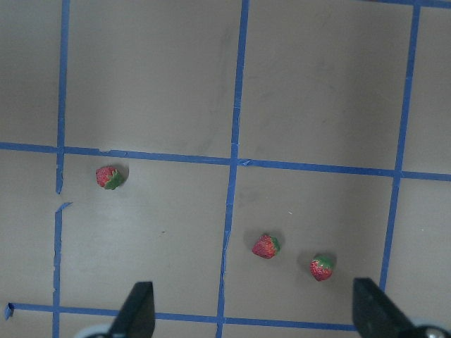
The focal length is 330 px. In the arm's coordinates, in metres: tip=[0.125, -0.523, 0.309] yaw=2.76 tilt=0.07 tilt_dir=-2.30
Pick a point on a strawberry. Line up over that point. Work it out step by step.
Strawberry: at (266, 248)
Where the gripper would land: (232, 202)
Gap right in the picture ≈ 0.045 m
Gap up in the picture ≈ -0.062 m
Picture right, in the arm's axes = (cos(yaw), sin(yaw)) = (cos(2.76), sin(2.76)) = (-0.928, 0.372)
Picture up, in the arm's axes = (-sin(yaw), cos(yaw)) = (-0.372, -0.928)
Move = gap right × picture right + gap up × picture up = 0.045 × (-0.928, 0.372) + (-0.062) × (-0.372, -0.928) = (-0.019, 0.074) m
Target = tip + move = (0.125, -0.523) + (-0.019, 0.074) = (0.106, -0.449) m
Distance to move = √((-0.019)² + 0.074²) = 0.076 m
Lined up to begin with (within 0.02 m)? 0.076 ≥ 0.02, so no
